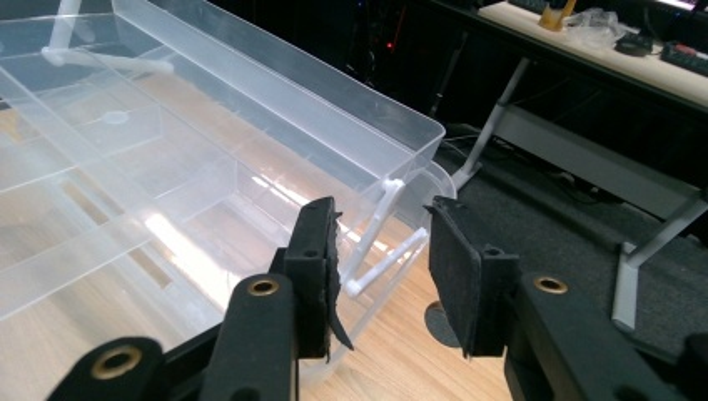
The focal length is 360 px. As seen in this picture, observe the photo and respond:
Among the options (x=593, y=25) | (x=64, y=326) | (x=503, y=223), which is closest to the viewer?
(x=64, y=326)

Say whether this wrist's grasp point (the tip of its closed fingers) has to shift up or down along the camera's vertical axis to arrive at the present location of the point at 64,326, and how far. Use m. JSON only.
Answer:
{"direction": "down", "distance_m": 0.088}

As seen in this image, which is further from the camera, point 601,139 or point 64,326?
point 601,139

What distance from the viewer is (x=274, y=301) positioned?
0.215ft

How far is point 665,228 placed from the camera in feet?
4.319

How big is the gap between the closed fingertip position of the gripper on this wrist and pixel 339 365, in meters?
0.226

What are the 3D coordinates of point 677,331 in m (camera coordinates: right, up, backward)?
(1.144, -0.464, -1.275)

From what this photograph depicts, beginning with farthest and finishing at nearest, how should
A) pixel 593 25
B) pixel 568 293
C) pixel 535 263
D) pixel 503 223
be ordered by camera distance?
pixel 503 223 → pixel 535 263 → pixel 593 25 → pixel 568 293

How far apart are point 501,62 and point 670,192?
86.6cm

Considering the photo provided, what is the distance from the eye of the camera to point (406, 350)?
319mm

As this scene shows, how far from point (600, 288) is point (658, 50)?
2.696 feet

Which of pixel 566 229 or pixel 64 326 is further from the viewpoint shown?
pixel 566 229

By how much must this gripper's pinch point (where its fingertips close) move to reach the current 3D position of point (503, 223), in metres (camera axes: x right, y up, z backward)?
(0.619, -0.088, -1.404)

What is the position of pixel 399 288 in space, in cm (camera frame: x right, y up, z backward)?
(4.7, -8.8, -36.5)

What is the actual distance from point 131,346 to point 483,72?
6.419 ft

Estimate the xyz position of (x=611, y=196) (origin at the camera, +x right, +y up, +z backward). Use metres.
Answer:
(1.247, 0.020, -1.738)

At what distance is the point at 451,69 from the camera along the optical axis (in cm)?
171.7

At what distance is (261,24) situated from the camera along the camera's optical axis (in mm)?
1363

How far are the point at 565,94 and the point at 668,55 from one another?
1.794 ft

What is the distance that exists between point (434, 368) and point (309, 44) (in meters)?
1.480

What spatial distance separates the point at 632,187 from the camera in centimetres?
134.7

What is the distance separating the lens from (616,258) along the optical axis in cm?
149.5

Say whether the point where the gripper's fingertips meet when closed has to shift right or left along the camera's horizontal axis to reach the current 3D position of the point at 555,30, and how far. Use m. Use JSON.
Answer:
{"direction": "right", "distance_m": 0.534}

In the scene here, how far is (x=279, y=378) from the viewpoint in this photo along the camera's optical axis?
0.049 meters

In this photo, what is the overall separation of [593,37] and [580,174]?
0.665 m

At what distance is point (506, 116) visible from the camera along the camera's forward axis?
1.484m

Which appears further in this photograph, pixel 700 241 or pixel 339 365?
pixel 700 241
